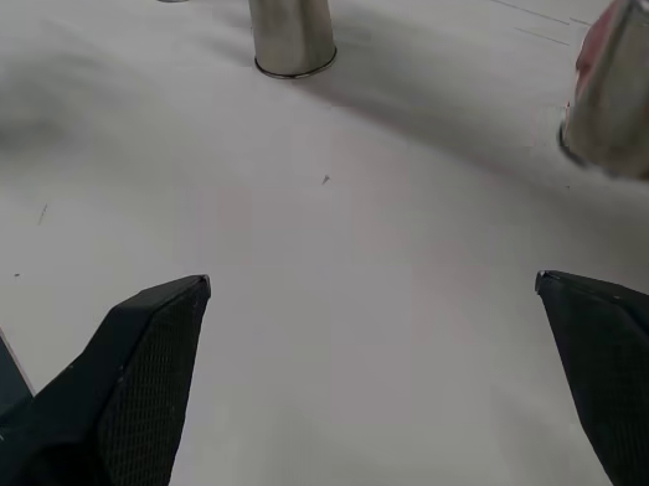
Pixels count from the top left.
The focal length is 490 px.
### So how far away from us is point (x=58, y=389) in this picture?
The depth is 6.2 cm.

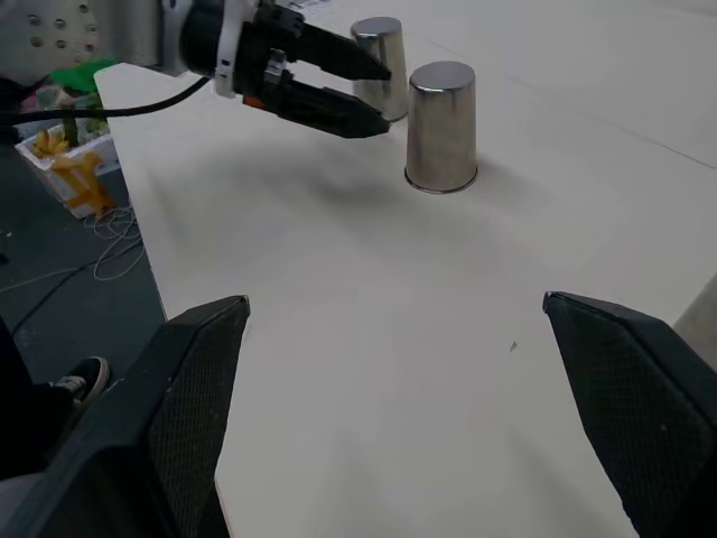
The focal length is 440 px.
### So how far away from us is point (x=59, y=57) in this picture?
The depth is 26.1 cm.

